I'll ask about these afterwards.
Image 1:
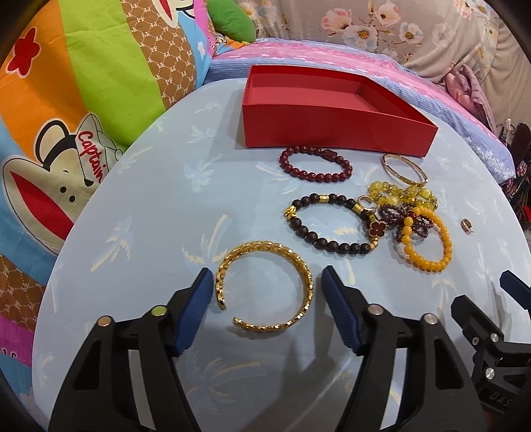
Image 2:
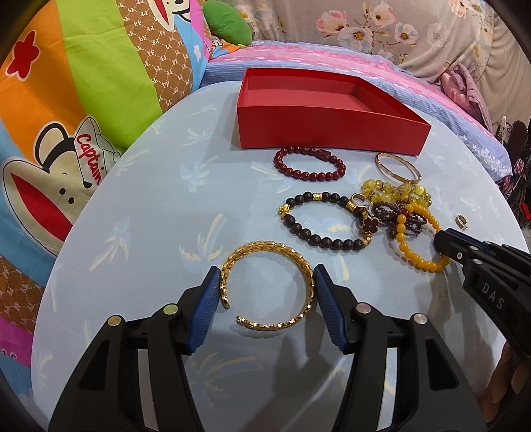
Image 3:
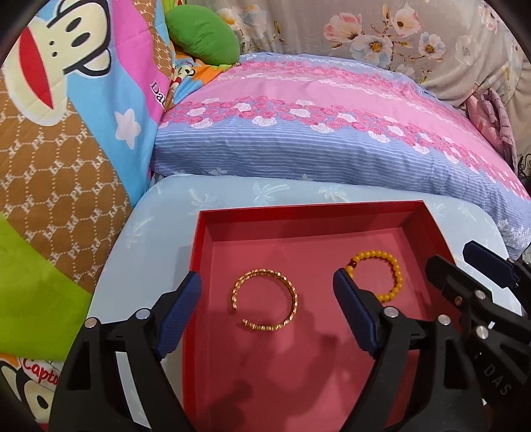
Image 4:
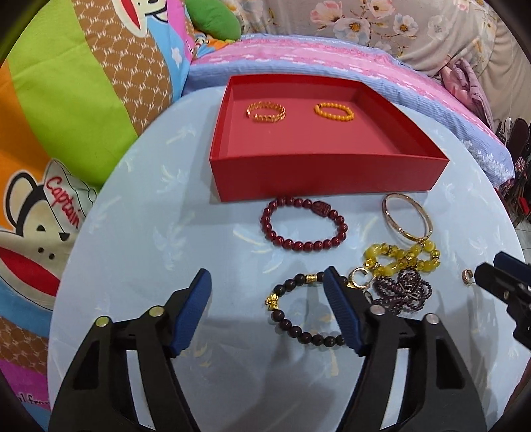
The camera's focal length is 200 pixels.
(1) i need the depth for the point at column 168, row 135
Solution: around 25.2 centimeters
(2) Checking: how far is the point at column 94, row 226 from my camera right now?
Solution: around 16.2 centimeters
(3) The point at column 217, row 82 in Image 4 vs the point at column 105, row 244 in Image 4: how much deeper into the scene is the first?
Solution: around 26.0 centimeters
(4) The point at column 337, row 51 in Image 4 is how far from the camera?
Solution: around 62.6 centimeters
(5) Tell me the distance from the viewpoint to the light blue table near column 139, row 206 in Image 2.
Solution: around 16.1 centimeters
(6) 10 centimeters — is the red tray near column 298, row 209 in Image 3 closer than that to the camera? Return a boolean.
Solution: false
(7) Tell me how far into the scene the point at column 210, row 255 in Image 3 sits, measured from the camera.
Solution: around 19.4 centimeters
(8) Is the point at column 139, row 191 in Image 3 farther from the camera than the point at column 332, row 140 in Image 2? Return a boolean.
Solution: true
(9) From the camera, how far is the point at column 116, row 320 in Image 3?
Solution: around 14.8 centimeters
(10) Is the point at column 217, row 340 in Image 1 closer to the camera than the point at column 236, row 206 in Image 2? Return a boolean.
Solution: true
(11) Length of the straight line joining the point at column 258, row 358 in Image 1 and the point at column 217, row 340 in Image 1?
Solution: around 2.5 centimeters
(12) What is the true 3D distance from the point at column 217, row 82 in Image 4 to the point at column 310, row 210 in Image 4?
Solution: around 42.5 centimeters
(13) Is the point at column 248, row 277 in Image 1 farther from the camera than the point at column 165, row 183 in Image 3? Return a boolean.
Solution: false
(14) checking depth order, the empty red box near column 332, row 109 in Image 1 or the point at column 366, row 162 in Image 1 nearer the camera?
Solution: the empty red box near column 332, row 109 in Image 1
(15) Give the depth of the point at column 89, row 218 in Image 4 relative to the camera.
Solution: around 16.7 centimeters
